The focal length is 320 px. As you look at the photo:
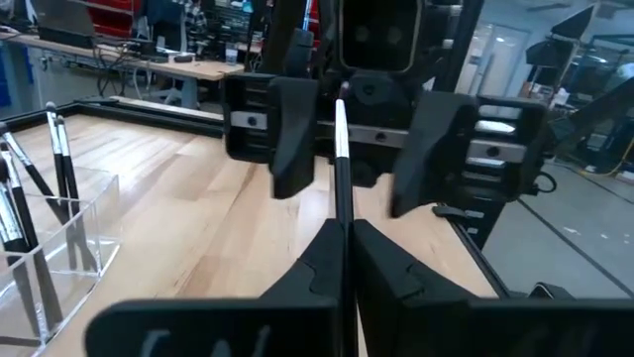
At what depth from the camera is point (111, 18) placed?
3.446 m

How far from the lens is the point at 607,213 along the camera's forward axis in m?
3.036

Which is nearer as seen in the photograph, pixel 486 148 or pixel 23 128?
pixel 486 148

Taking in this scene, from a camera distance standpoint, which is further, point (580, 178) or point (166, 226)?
point (580, 178)

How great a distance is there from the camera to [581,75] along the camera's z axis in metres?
3.840

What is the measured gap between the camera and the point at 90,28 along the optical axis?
5.975 ft

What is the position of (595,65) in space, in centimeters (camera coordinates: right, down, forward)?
(328.7, -137.5, 377.8)

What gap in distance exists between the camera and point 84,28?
1811mm

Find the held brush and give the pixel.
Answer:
(340,149)

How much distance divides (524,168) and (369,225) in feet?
0.395

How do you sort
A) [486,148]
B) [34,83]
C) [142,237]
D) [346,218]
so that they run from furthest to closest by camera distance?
[34,83] → [142,237] → [486,148] → [346,218]

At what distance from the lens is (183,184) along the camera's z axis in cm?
46.7

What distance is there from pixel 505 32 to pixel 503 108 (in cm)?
498.3

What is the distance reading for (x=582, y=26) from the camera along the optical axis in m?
3.636

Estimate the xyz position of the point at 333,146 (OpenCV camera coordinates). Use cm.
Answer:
(0.8, -2.1, 19.5)

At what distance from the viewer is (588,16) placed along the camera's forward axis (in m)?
3.595

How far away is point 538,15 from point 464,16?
15.077 feet

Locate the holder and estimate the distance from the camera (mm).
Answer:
[45,253], 214 mm

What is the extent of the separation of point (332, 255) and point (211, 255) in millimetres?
293
